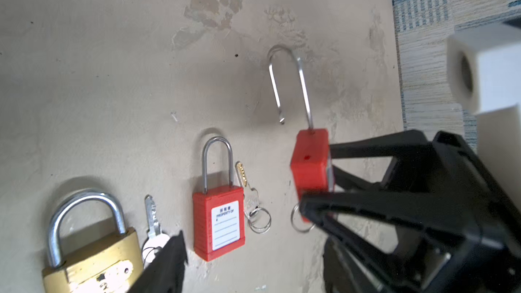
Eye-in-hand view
Horizontal move in the image needed to bring the red padlock located at (218, 204) to the brass padlock located at (89, 279): left.
The vertical direction in the picture that takes the brass padlock located at (89, 279) to the red padlock located at (218, 204) is up.
From the red padlock located at (218, 204), the spot where the small key located at (157, 236) is lies, in the camera's frame, 4.2 cm to the left, 1.7 cm down and 1.5 cm back.
